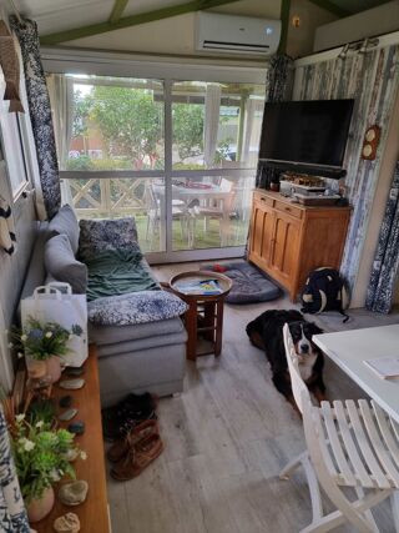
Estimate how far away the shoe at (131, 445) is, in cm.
184.8
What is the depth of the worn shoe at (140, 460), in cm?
180.6
